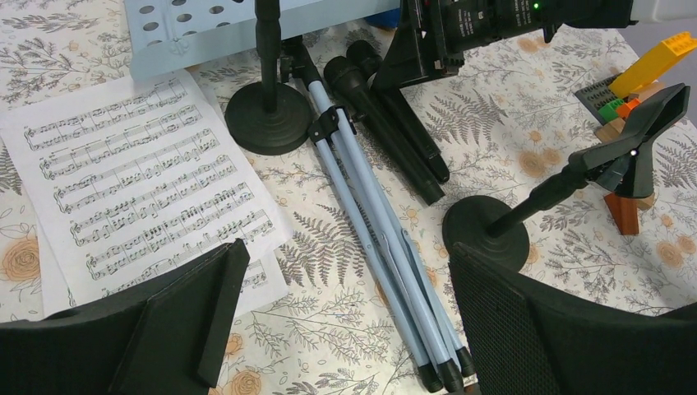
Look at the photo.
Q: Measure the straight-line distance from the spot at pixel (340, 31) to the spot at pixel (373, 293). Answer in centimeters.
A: 40.9 cm
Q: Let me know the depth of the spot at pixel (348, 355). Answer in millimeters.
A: 353 mm
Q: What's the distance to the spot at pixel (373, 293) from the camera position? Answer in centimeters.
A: 38.5 cm
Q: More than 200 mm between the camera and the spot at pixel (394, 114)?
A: yes
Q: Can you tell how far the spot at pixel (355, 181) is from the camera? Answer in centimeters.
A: 40.8 cm
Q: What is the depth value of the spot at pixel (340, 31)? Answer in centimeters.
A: 55.7 cm
